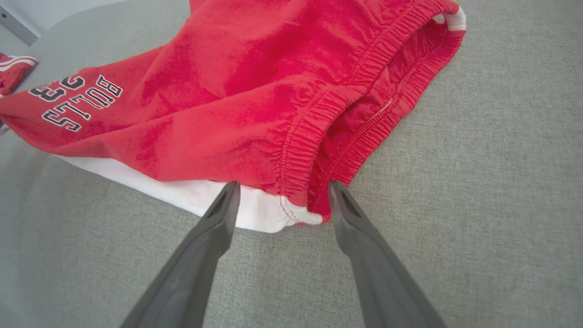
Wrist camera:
Question: Compare the surface at (x=198, y=193) with the surface at (x=62, y=30): which one is closer to the camera?
A) the surface at (x=62, y=30) B) the surface at (x=198, y=193)
Answer: B

Question: Find the distance between the surface at (x=467, y=51) and the camera.
A) 17cm B) 35cm C) 151cm D) 72cm
Answer: A

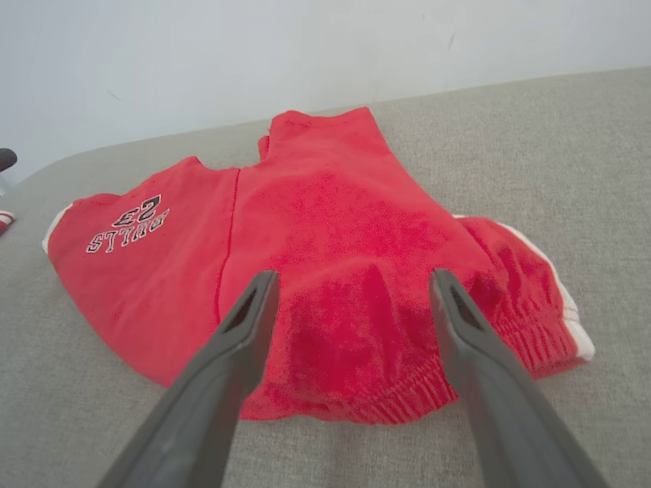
Question: Compare the surface at (x=380, y=42) with the surface at (x=452, y=207): which one is closer to the camera?
A) the surface at (x=380, y=42) B) the surface at (x=452, y=207)
Answer: B

Question: Find the distance between the surface at (x=557, y=171) and the camera.
A) 21cm B) 11cm
Answer: A

